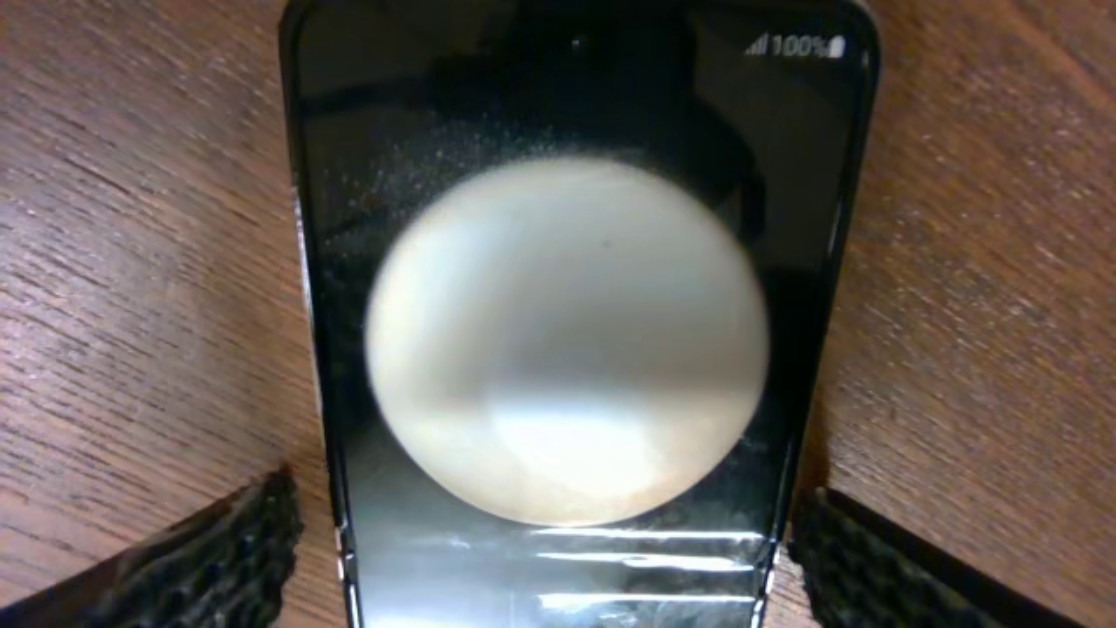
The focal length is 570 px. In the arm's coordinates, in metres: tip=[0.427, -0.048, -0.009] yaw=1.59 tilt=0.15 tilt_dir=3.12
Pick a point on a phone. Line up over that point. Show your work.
Phone: at (715, 93)
Going straight down, the gripper lands at: (553, 515)
Offset right in the picture: about 0.019 m
Offset up in the picture: about 0.067 m
Picture right, in the arm's axes = (cos(yaw), sin(yaw)) = (cos(1.59), sin(1.59)) = (-0.019, 1.000)
Picture up, in the arm's axes = (-sin(yaw), cos(yaw)) = (-1.000, -0.019)
Move = offset right * picture right + offset up * picture up = 0.019 * (-0.019, 1.000) + 0.067 * (-1.000, -0.019) = (-0.067, 0.018) m
Target = tip + move = (0.427, -0.048) + (-0.067, 0.018) = (0.360, -0.030) m
Distance to move = sqrt((-0.067)^2 + 0.018^2) = 0.069 m
Lined up already (within 0.02 m)? 0.069 >= 0.02, so no
